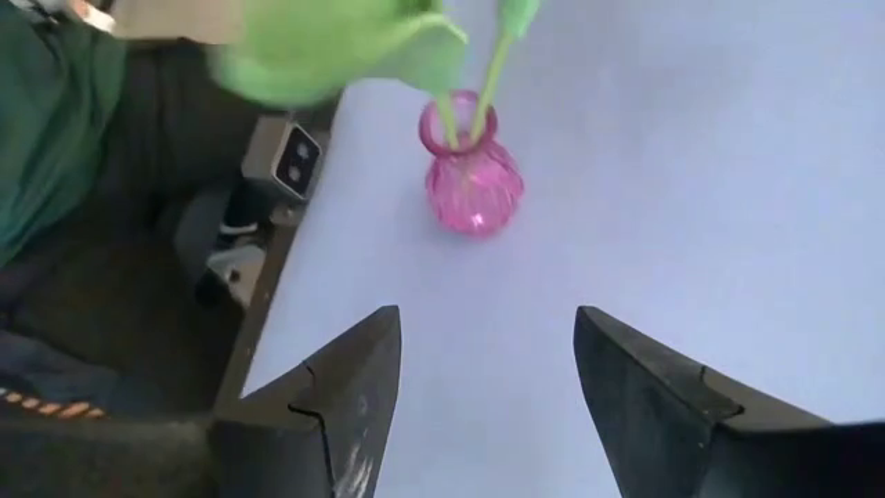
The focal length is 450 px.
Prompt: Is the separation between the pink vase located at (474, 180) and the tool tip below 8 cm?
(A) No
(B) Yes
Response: A

